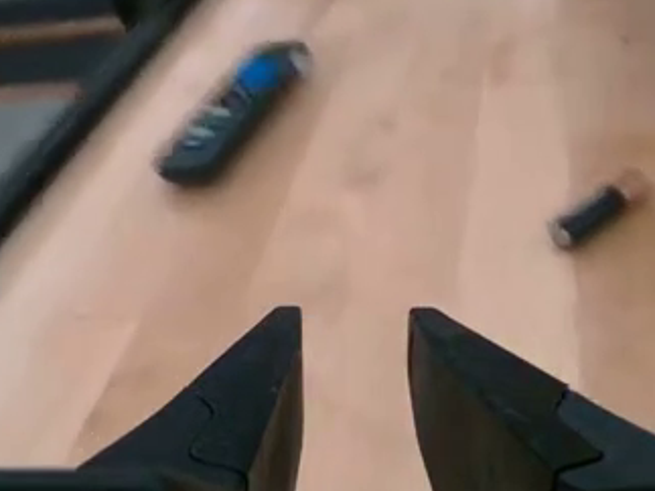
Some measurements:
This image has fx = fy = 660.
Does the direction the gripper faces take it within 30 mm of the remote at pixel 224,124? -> No
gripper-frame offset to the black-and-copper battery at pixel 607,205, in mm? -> right: 116, then down: 34, then forward: 166
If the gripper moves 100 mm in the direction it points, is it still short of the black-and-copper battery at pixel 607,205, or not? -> Yes
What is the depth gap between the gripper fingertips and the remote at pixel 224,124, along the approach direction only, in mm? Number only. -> 277
